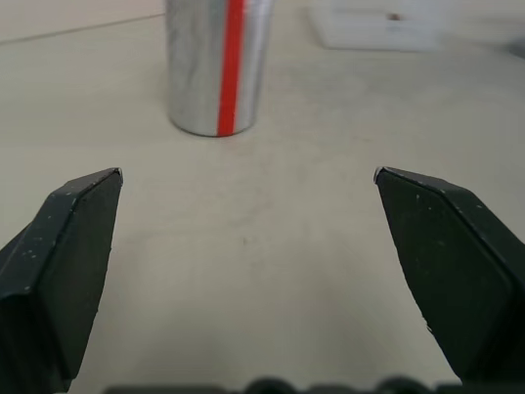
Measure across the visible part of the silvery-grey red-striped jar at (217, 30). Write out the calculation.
Physical span: about 5.2 cm
Edge pixels: (167, 30), (268, 30)
Apparent span = 268 - 167 = 101 px
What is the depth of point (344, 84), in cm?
27.5
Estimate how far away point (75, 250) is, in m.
0.070
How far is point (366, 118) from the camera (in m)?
0.239
